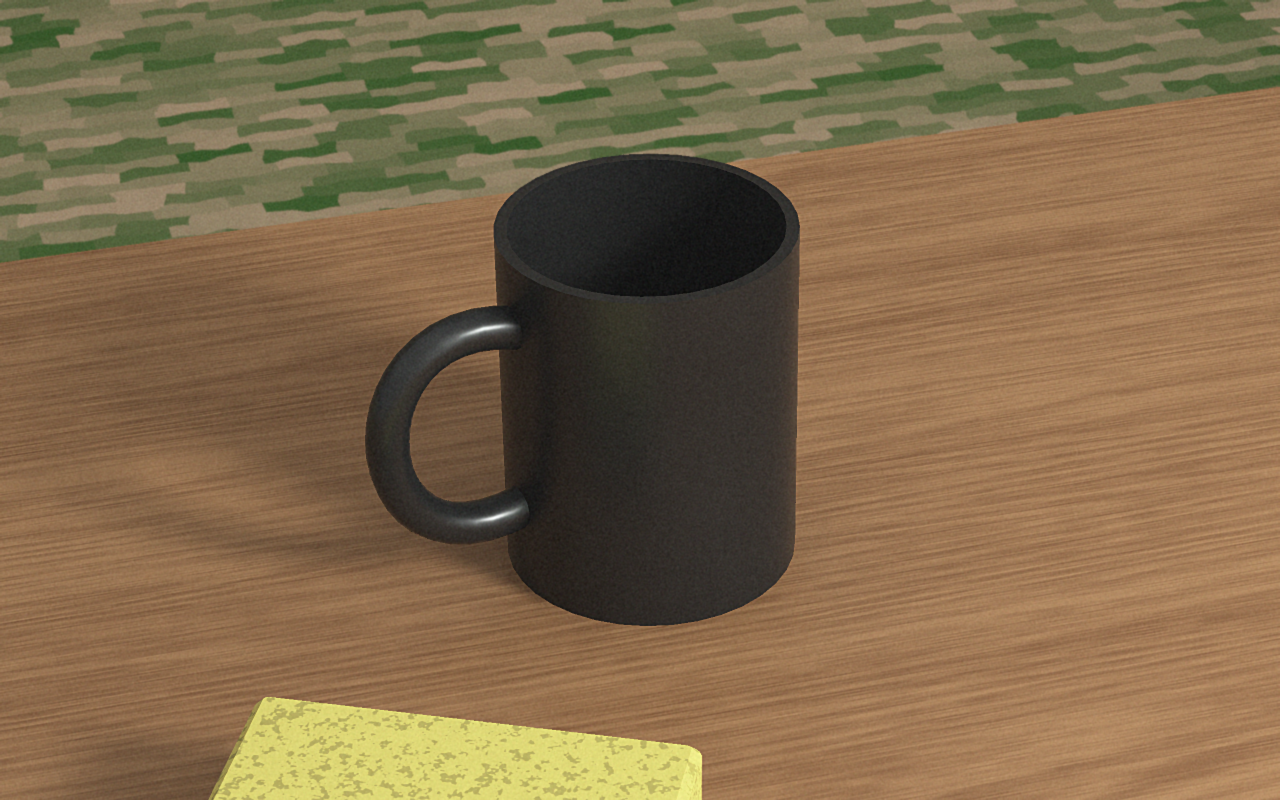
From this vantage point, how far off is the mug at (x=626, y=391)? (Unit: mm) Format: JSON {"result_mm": 677}
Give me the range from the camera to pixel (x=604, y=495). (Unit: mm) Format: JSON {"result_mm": 693}
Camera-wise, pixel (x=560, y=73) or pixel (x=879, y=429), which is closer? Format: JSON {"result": "pixel (x=879, y=429)"}
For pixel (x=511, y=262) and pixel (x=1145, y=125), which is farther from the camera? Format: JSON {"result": "pixel (x=1145, y=125)"}
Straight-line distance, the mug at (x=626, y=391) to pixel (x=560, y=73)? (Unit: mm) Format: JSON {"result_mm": 2075}
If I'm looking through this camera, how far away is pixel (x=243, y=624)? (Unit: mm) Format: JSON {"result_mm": 714}
